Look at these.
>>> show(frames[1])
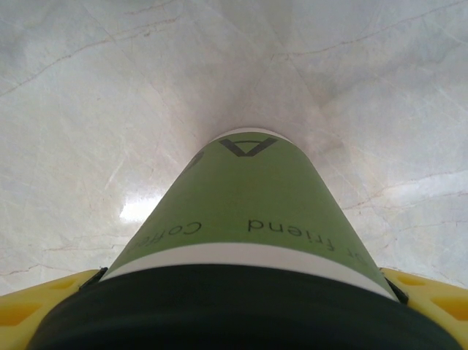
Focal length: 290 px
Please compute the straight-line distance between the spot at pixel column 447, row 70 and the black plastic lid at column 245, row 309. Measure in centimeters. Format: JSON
{"result_cm": 13.4}
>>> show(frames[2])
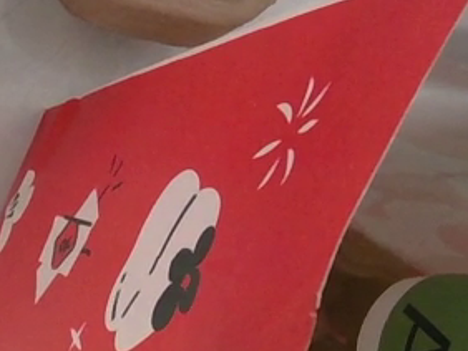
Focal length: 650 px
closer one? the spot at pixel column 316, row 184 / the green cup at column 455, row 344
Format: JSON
{"result": "spot at pixel column 316, row 184"}
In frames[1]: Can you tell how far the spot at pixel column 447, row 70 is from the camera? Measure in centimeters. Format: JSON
{"result_cm": 12.0}
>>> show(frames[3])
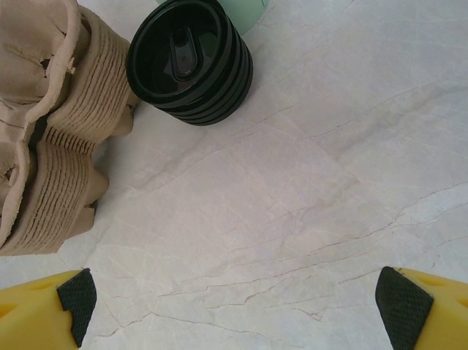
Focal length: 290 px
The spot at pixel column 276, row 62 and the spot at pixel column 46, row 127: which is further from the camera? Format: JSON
{"result": "spot at pixel column 276, row 62"}
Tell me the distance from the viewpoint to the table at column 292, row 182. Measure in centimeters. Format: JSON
{"result_cm": 23.3}
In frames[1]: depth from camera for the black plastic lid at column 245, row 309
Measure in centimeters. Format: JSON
{"result_cm": 4.6}
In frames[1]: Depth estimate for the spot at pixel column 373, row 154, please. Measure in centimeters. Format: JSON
{"result_cm": 14.1}
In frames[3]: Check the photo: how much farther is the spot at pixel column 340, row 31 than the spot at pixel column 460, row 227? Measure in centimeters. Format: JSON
{"result_cm": 5.4}
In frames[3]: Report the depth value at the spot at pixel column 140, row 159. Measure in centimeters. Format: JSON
{"result_cm": 29.2}
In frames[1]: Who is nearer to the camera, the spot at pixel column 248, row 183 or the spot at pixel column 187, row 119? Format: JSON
{"result": "spot at pixel column 248, row 183"}
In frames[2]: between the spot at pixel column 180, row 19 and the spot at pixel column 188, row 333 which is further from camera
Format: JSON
{"result": "spot at pixel column 180, row 19"}
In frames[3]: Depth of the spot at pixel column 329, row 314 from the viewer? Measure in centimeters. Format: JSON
{"result_cm": 20.6}
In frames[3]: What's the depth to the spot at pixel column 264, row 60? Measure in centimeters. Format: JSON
{"result_cm": 26.2}
